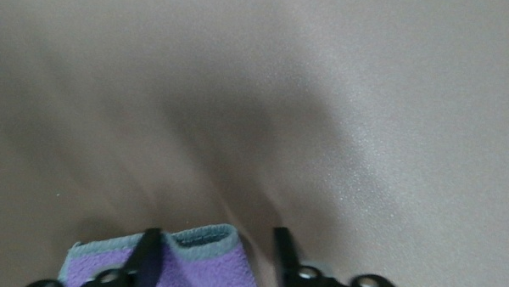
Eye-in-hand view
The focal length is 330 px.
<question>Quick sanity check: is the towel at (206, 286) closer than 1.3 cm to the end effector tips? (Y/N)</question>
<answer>N</answer>
